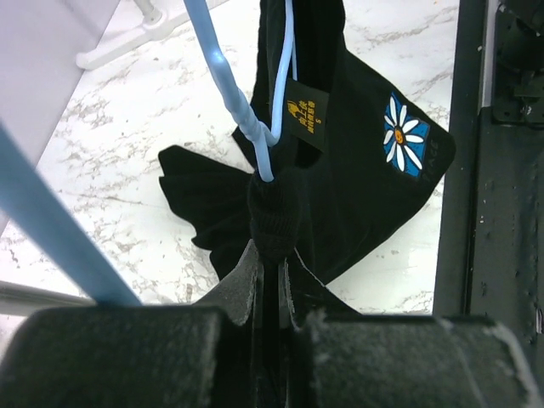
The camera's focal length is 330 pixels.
Along the camera's viewing axis, pixel (450, 76) is forty-six centimetres out.
Checking pixel (171, 290) against pixel (152, 172), the one with less depth is pixel (171, 290).
The difference in camera distance, pixel (166, 230) minus pixel (295, 286), is forty-one centimetres.
When pixel (223, 168) and pixel (342, 280) are compared by camera distance, the farther is pixel (223, 168).
The actual distance between pixel (152, 172) and pixel (223, 168) is close to fourteen centimetres.
